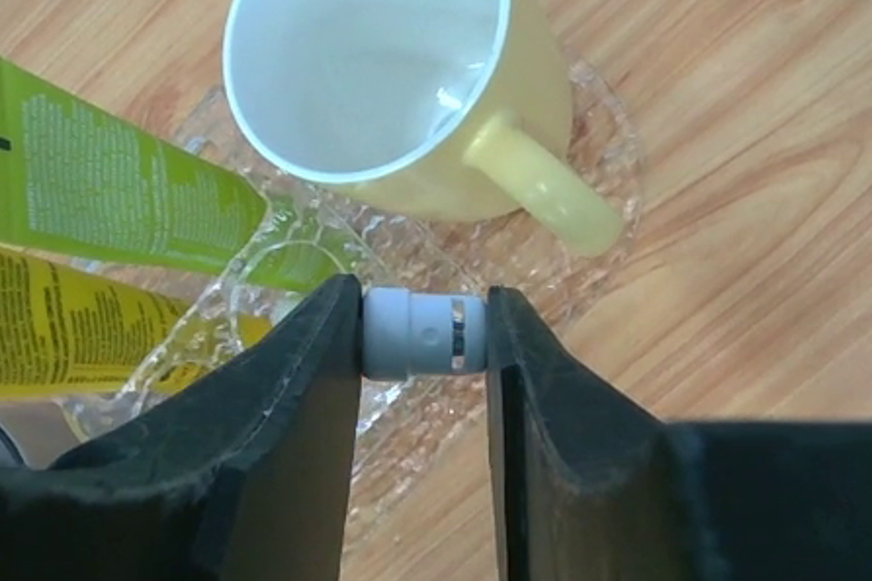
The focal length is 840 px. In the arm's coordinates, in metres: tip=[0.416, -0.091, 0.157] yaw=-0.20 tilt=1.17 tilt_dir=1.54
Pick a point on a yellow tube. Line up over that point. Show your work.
Yellow tube: at (8, 310)
Spot straight below the gripper: (423, 298)
Offset right in the image: about -0.119 m
Offset up in the image: about 0.005 m
Image right, in the arm's axes = (cos(yaw), sin(yaw)) = (cos(-0.20), sin(-0.20)) = (0.980, -0.199)
Image up, in the arm's axes = (-sin(yaw), cos(yaw)) = (0.199, 0.980)
Move = offset right * image right + offset up * image up = -0.119 * (0.980, -0.199) + 0.005 * (0.199, 0.980) = (-0.116, 0.029) m
Goal = tip + move = (0.416, -0.091) + (-0.116, 0.029) = (0.300, -0.062) m
Length of the move = sqrt((-0.116)^2 + 0.029^2) = 0.120 m
Lined up before moving (within 0.02 m)? 0.120 >= 0.02, so no
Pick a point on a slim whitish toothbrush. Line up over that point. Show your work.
Slim whitish toothbrush: at (419, 333)
Spot straight below the gripper: (423, 298)
Offset right in the image: about 0.005 m
Offset up in the image: about -0.007 m
Image right, in the arm's axes = (cos(yaw), sin(yaw)) = (cos(-0.20), sin(-0.20)) = (0.980, -0.199)
Image up, in the arm's axes = (-sin(yaw), cos(yaw)) = (0.199, 0.980)
Move = offset right * image right + offset up * image up = 0.005 * (0.980, -0.199) + (-0.007) * (0.199, 0.980) = (0.004, -0.008) m
Goal = tip + move = (0.416, -0.091) + (0.004, -0.008) = (0.420, -0.099) m
Length of the move = sqrt(0.004^2 + (-0.008)^2) = 0.009 m
Lined up before moving (within 0.02 m)? 0.009 < 0.02, so yes
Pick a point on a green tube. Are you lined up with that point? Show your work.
Green tube: at (106, 182)
Spot straight below the gripper: (423, 298)
Offset right in the image: about -0.089 m
Offset up in the image: about 0.034 m
Image right, in the arm's axes = (cos(yaw), sin(yaw)) = (cos(-0.20), sin(-0.20)) = (0.980, -0.199)
Image up, in the arm's axes = (-sin(yaw), cos(yaw)) = (0.199, 0.980)
Move = offset right * image right + offset up * image up = -0.089 * (0.980, -0.199) + 0.034 * (0.199, 0.980) = (-0.080, 0.051) m
Goal = tip + move = (0.416, -0.091) + (-0.080, 0.051) = (0.336, -0.040) m
Length of the move = sqrt((-0.080)^2 + 0.051^2) = 0.095 m
Lined up (within 0.02 m)? 0.095 >= 0.02, so no
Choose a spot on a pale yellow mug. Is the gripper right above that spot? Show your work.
Pale yellow mug: at (390, 55)
Spot straight below the gripper: (423, 298)
Offset right in the image: about -0.056 m
Offset up in the image: about 0.095 m
Image right, in the arm's axes = (cos(yaw), sin(yaw)) = (cos(-0.20), sin(-0.20)) = (0.980, -0.199)
Image up, in the arm's axes = (-sin(yaw), cos(yaw)) = (0.199, 0.980)
Move = offset right * image right + offset up * image up = -0.056 * (0.980, -0.199) + 0.095 * (0.199, 0.980) = (-0.036, 0.104) m
Goal = tip + move = (0.416, -0.091) + (-0.036, 0.104) = (0.380, 0.013) m
Length of the move = sqrt((-0.036)^2 + 0.104^2) = 0.110 m
Lined up (within 0.02 m)? 0.110 >= 0.02, so no
